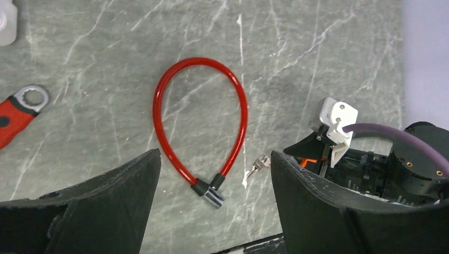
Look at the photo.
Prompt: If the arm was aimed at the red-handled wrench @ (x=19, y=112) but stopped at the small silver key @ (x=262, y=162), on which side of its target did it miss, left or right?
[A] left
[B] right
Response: B

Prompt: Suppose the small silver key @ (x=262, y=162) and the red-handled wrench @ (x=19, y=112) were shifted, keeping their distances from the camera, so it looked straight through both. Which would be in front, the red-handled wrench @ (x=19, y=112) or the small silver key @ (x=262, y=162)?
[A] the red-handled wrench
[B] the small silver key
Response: A

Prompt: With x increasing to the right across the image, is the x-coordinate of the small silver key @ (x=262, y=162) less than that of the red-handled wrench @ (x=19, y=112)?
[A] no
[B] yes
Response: A

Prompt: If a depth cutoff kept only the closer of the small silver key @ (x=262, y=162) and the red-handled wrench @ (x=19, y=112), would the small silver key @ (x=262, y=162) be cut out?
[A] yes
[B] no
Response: A

